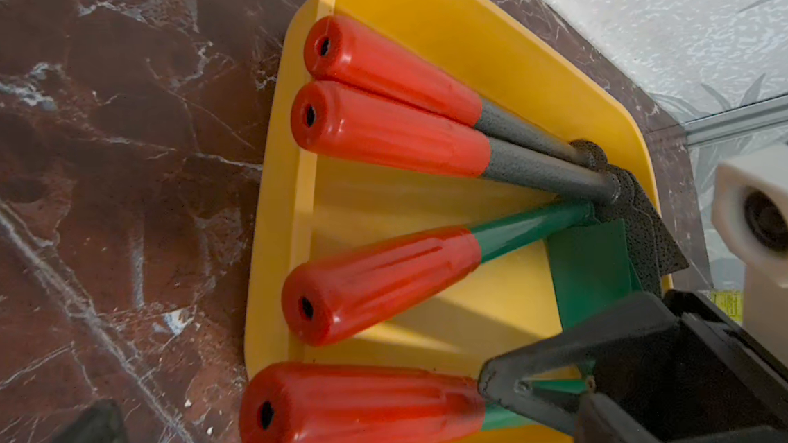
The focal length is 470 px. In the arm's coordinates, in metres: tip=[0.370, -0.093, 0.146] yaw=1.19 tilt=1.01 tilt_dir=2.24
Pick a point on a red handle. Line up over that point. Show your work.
Red handle: pixel (317, 412)
Where the gripper would land: (247, 403)
Offset right in the image ≈ 0.015 m
Offset up in the image ≈ -0.003 m
Image right, in the arm's axes = (cos(yaw), sin(yaw)) = (cos(1.19), sin(1.19)) = (0.372, 0.928)
Image up, in the arm's axes = (-sin(yaw), cos(yaw)) = (-0.928, 0.372)
Move = offset right * image right + offset up * image up = 0.015 * (0.372, 0.928) + (-0.003) * (-0.928, 0.372) = (0.008, 0.013) m
Goal = tip + move = (0.370, -0.093) + (0.008, 0.013) = (0.378, -0.080) m
Distance to move = sqrt(0.008^2 + 0.013^2) = 0.015 m
Lined up already (within 0.02 m)? 0.015 < 0.02, so yes
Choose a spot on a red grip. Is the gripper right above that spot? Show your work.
Red grip: pixel (345, 291)
Where the gripper would land: (247, 403)
Offset right in the image ≈ 0.026 m
Offset up in the image ≈ 0.029 m
Image right, in the arm's axes = (cos(yaw), sin(yaw)) = (cos(1.19), sin(1.19)) = (0.372, 0.928)
Image up, in the arm's axes = (-sin(yaw), cos(yaw)) = (-0.928, 0.372)
Move = offset right * image right + offset up * image up = 0.026 * (0.372, 0.928) + 0.029 * (-0.928, 0.372) = (-0.017, 0.035) m
Goal = tip + move = (0.370, -0.093) + (-0.017, 0.035) = (0.353, -0.058) m
Distance to move = sqrt((-0.017)^2 + 0.035^2) = 0.039 m
Lined up (within 0.02 m)? 0.039 >= 0.02, so no
